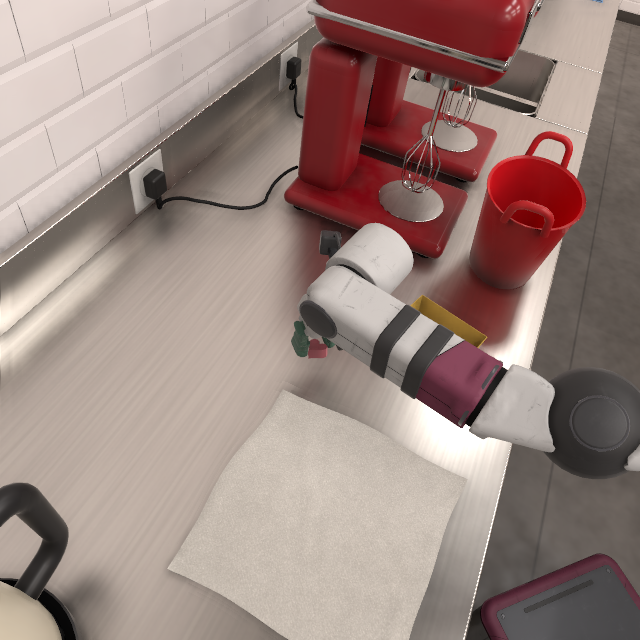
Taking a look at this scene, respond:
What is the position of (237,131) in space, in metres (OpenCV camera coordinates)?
(-0.171, -0.391, 1.141)

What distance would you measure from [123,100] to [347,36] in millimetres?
340

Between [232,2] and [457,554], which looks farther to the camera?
[232,2]

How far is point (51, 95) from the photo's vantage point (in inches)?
27.10

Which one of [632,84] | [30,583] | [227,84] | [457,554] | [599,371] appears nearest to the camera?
[599,371]

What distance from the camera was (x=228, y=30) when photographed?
39.30 inches

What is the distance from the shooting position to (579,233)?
2550 millimetres

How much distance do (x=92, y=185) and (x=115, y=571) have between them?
21.20 inches

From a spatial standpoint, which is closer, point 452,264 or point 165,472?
point 165,472

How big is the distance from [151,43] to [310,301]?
568 mm

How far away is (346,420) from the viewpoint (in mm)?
722

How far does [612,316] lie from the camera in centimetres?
221.4

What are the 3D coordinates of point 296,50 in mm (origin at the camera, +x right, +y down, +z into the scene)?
(-53, -612, 1250)

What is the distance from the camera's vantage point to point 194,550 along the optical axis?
59.4 centimetres

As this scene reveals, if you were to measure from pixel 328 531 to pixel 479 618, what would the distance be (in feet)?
2.68

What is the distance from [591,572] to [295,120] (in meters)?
1.24

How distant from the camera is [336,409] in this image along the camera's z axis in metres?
0.73

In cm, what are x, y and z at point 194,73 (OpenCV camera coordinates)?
(-21.7, -42.6, 95.3)

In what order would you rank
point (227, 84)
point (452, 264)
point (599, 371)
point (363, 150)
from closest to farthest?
1. point (599, 371)
2. point (452, 264)
3. point (227, 84)
4. point (363, 150)

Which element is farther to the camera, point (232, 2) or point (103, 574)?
point (232, 2)

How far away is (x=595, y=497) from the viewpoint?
1686mm

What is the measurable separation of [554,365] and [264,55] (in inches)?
58.33

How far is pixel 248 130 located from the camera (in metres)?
1.15
